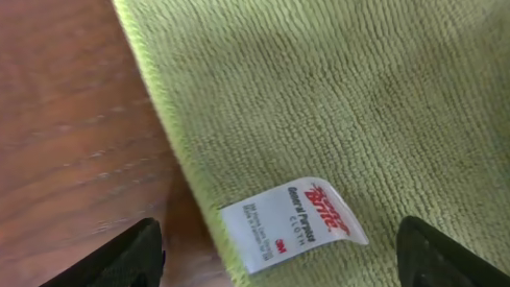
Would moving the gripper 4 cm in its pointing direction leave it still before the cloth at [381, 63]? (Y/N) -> N
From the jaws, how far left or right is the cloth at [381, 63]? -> Right 0.032 m
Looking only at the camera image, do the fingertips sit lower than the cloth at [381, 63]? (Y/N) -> Y
